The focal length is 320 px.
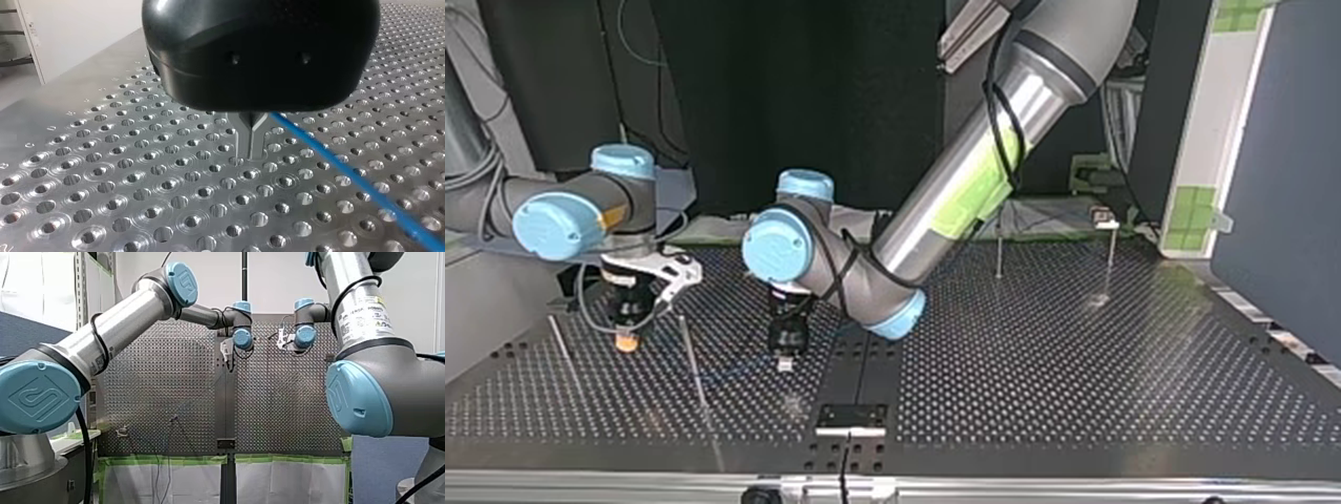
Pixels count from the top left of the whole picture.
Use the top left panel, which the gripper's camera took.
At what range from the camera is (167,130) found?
21.2 cm

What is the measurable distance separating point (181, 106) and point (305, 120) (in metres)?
0.09

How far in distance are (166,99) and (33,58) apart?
1.56m

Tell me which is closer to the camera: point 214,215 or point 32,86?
point 214,215

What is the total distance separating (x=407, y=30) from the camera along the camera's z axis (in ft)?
1.40

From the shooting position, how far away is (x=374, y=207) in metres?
0.16

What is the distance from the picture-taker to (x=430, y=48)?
368 millimetres

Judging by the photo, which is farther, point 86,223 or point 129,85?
point 129,85

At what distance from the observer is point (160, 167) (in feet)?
0.59

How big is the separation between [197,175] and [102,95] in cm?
12.1

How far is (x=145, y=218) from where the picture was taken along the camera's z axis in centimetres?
15.0

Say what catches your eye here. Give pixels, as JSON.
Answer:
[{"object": "cable", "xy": [350, 171]}]

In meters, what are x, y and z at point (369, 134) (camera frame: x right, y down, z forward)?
(0.097, -0.001, 0.215)

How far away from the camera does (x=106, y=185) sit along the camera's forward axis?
0.17 metres

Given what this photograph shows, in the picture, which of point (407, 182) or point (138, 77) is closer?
point (407, 182)

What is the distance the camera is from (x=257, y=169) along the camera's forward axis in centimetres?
18.2

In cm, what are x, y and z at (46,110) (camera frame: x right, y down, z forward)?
(-12.7, -1.8, 22.7)

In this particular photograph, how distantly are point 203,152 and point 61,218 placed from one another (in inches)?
3.23
